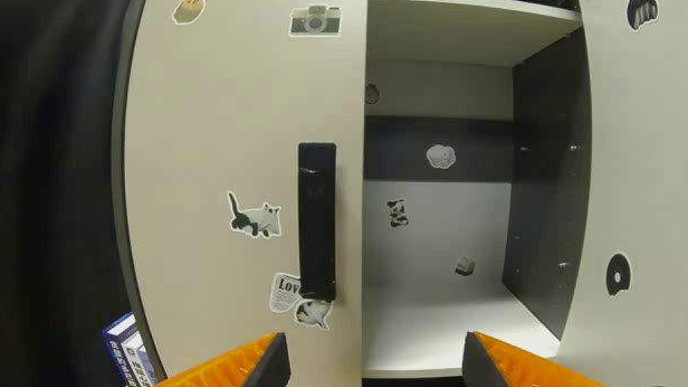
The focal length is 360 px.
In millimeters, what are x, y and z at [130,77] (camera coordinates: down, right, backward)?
(-135, -231, -313)

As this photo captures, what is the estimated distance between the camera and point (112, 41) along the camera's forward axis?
0.711m

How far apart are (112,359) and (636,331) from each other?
1014mm

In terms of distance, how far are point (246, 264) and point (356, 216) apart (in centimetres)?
11.9

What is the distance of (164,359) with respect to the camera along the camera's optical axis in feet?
1.179

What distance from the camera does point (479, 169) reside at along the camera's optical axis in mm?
568

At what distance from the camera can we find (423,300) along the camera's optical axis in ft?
1.760

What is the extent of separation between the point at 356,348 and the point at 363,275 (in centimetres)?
30.6

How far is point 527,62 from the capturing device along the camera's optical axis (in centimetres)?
46.3

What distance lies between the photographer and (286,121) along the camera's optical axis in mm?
300

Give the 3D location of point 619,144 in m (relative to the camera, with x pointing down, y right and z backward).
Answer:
(-0.048, 0.248, -0.250)

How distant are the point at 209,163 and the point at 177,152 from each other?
0.039 metres

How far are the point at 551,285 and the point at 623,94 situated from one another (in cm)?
29.4

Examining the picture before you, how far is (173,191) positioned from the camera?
32.3 centimetres

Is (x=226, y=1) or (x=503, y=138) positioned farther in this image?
(x=503, y=138)

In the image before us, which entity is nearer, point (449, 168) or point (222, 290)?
point (222, 290)

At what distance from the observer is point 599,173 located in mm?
287

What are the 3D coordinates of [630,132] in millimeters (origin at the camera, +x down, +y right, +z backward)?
(-58, 246, -231)

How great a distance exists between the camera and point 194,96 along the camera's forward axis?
0.307 metres

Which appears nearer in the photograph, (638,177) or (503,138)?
(638,177)

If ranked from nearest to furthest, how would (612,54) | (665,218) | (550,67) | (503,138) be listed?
(665,218)
(612,54)
(550,67)
(503,138)

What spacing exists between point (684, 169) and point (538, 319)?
341 millimetres

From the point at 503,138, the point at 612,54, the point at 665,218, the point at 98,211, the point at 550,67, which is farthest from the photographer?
the point at 98,211
